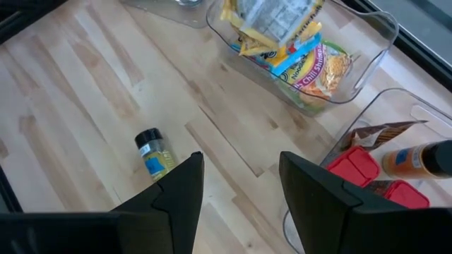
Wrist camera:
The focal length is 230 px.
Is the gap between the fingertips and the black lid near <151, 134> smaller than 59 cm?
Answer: yes
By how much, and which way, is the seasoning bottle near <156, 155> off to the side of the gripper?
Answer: left: 12.0 cm
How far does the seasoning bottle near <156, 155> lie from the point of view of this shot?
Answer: 36.7 cm
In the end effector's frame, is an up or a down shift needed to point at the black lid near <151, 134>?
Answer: down
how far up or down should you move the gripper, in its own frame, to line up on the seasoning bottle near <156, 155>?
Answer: down: 11.7 cm
